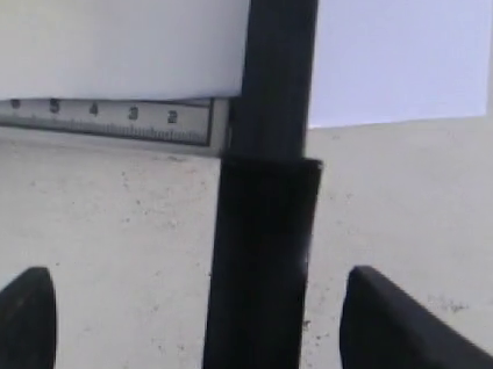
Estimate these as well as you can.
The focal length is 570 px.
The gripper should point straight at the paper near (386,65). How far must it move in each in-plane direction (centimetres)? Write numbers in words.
right by six centimetres, up by four centimetres
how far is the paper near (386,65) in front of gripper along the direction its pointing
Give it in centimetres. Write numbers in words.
seven centimetres
